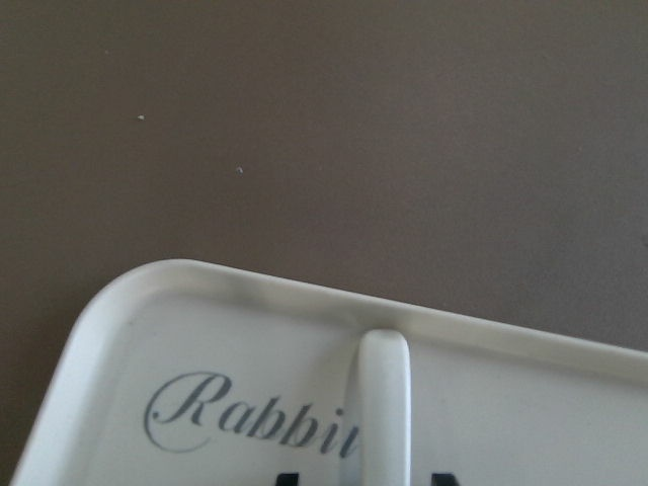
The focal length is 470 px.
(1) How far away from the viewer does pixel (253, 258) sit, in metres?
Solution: In camera coordinates, pixel (253, 258) has a depth of 0.184 metres.
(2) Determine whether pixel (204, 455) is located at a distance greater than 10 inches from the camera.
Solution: No.
